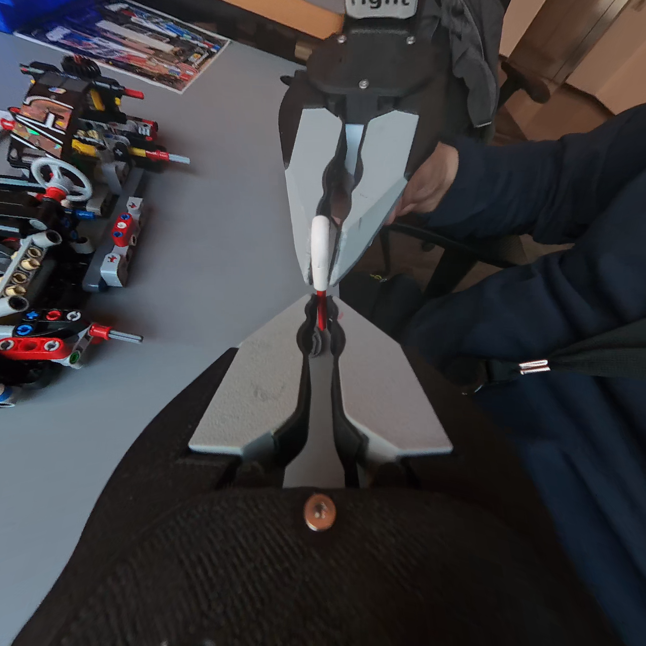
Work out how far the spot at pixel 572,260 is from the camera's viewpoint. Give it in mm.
approximately 198 millimeters
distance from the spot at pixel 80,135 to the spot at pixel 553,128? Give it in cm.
approximately 469.0 centimeters
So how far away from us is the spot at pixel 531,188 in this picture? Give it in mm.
approximately 273 millimeters
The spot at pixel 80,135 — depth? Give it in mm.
approximately 199 millimeters
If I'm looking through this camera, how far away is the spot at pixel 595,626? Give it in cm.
approximately 4.1 centimeters
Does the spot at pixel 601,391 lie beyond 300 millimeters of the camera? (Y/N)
N
